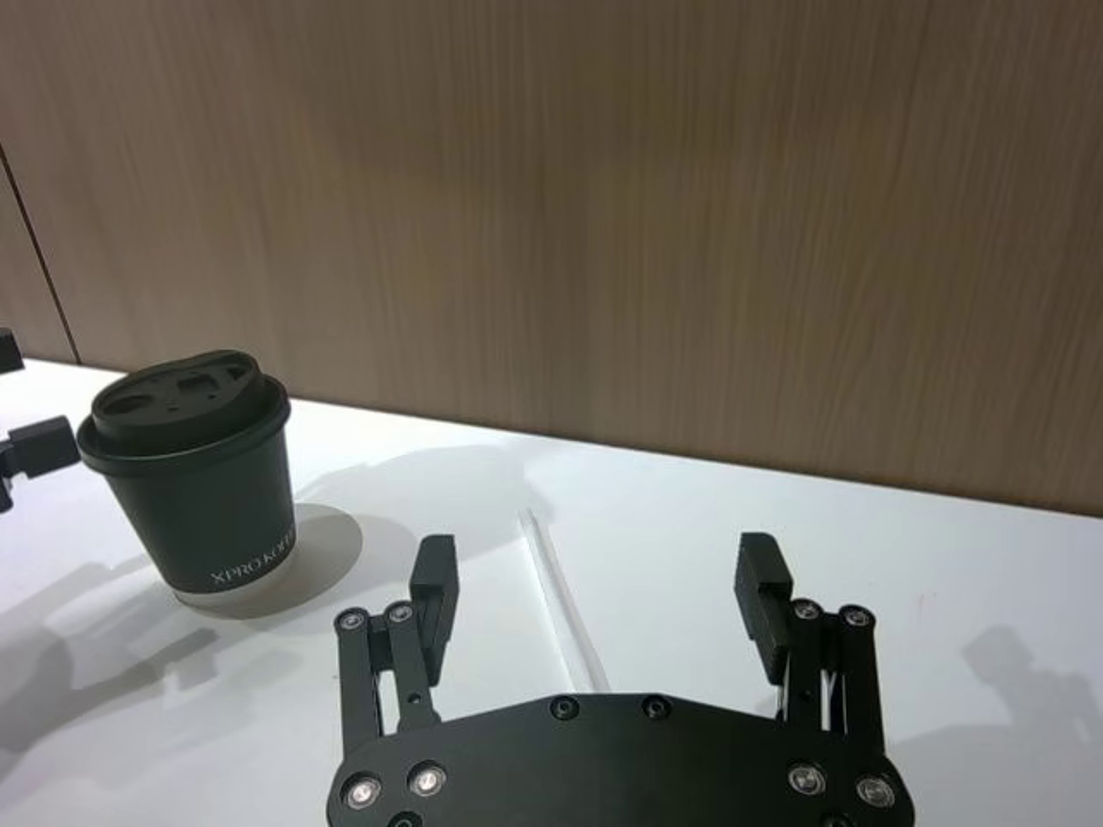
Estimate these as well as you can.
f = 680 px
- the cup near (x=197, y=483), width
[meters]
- Probably around 0.084 meters.
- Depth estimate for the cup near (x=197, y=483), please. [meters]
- That's 0.289 meters.
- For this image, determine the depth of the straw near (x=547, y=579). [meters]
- I'd estimate 0.345 meters.
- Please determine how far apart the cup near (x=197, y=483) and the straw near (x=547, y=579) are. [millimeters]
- My estimate is 169 millimeters.
